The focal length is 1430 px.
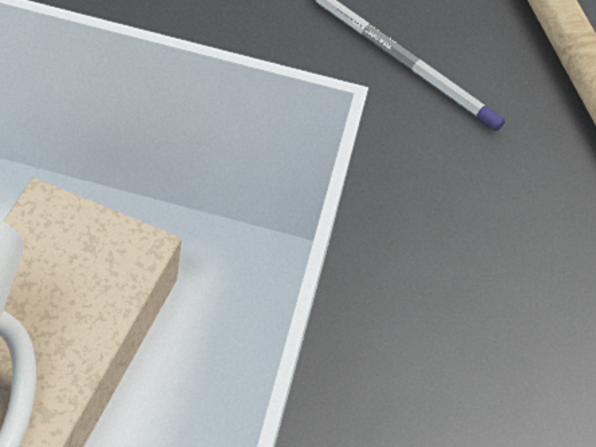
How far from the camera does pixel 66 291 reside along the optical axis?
65.5 cm

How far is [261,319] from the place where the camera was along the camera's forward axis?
0.705 m

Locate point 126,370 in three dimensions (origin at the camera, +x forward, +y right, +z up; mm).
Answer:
(677, -81, -69)

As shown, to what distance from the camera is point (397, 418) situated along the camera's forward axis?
2.250 ft

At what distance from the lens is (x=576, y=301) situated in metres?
0.739

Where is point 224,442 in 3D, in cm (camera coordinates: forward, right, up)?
(66.3, -3.4, -10.1)

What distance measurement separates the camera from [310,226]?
0.728 metres

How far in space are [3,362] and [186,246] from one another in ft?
0.425

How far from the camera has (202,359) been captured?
0.687 meters

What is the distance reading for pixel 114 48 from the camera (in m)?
0.655

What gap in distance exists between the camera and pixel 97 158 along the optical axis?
0.723 metres
